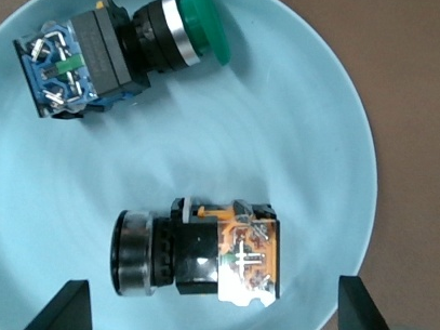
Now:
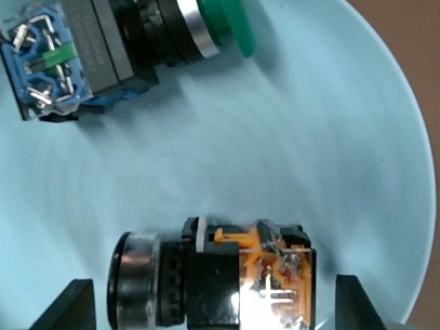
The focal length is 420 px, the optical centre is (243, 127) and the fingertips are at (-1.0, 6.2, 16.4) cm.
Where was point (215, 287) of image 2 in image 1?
[198, 251]
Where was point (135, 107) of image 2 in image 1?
[130, 107]
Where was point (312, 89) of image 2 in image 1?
[278, 91]
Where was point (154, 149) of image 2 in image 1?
[146, 142]
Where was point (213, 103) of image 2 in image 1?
[195, 103]
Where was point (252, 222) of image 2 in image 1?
[229, 202]
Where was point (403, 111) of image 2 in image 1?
[351, 110]
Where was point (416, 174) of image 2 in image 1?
[362, 162]
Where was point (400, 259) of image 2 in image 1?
[349, 229]
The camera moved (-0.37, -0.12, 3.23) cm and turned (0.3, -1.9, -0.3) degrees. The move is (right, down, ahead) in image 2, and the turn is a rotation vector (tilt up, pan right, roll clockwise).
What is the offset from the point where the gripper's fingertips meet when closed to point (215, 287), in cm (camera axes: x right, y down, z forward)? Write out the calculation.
Match in image 1: (198, 251)
Lens distortion: small
With the camera's turn undone = (198, 251) rotated by (-0.3, 1.9, 0.3) degrees = (211, 253)
Shift in y = 253 - 287 = -34 px
Pixels from centre = 253 - 127 = 126 px
Depth = (focal length * move down - pixels from centre * move ahead) / shift = (420 * (-0.12) - 126 * 3.23) / (-34) = (-50.4 - 406.98) / (-34) = -457.38 / (-34) = 13.5 cm
Right of the camera = (x - centre x) * depth / focal length = (215 - 243) * 13.5 / 420 = -0.9 cm
Down from the camera = (y - centre y) * depth / focal length = (287 - 127) * 13.5 / 420 = 5.1 cm
From the fingertips = (right, down, depth) - fingertips = (-0.9, 5.1, 13.5) - (-1.0, 6.2, 16.4) = (0.1, -1.1, -2.9) cm
Between the fingers? maybe
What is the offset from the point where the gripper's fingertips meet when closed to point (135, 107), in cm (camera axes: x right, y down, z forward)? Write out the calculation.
Match in image 1: (130, 107)
Lens distortion: small, but there's too little parallax to triangulate reliably
Estimated depth ≈ 16.0 cm
Right of the camera = (x - centre x) * depth / focal length = (135 - 243) * 16.0 / 420 = -4.1 cm
Down from the camera = (y - centre y) * depth / focal length = (107 - 127) * 16.0 / 420 = -0.8 cm
From the fingertips = (right, down, depth) - fingertips = (-4.1, -0.8, 16.0) - (-1.0, 6.2, 16.4) = (-3.1, -7.0, -0.4) cm
Between the fingers? no
